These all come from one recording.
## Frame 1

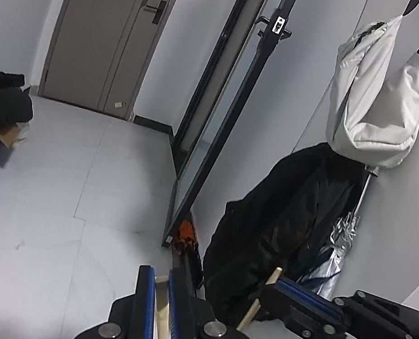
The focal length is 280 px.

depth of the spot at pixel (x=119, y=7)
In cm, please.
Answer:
196 cm
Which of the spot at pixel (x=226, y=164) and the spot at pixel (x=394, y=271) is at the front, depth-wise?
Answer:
The spot at pixel (x=394, y=271)
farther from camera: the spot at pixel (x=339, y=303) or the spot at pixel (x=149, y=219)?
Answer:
The spot at pixel (x=149, y=219)
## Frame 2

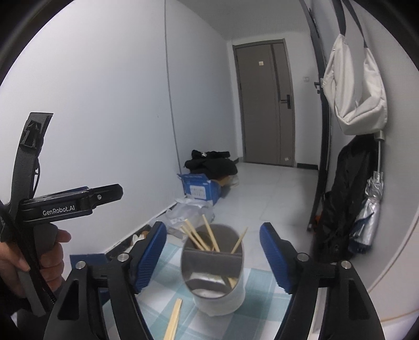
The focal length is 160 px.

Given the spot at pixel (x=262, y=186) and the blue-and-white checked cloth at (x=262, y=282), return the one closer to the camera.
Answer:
The blue-and-white checked cloth at (x=262, y=282)
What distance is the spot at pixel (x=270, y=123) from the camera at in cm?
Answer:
229 cm
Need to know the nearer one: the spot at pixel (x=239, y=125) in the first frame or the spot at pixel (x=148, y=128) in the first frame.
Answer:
The spot at pixel (x=239, y=125) in the first frame
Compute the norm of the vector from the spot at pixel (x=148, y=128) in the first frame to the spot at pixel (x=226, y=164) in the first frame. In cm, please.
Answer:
143 cm
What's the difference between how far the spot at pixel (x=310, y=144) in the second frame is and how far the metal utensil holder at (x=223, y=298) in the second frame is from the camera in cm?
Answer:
185 cm
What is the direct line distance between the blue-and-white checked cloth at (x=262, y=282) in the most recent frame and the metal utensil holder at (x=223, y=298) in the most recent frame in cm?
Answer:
16 cm
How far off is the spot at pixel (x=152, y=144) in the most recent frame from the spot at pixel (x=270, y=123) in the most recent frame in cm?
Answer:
186 cm
